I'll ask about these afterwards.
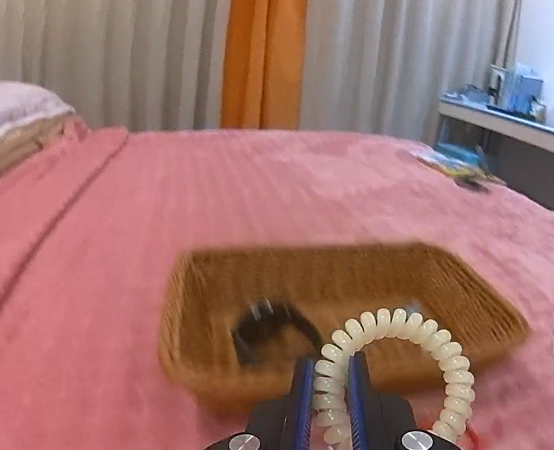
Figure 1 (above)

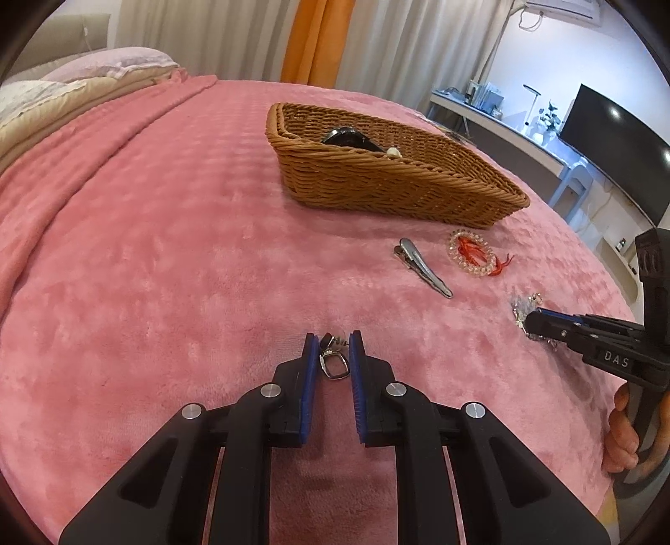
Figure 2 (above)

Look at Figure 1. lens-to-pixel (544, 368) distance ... 299 millimetres
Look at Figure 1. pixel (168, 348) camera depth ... 243 millimetres
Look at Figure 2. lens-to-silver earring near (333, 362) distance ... 121 millimetres
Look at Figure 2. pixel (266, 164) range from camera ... 254 millimetres
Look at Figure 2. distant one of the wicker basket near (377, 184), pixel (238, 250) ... the wicker basket near (377, 184)
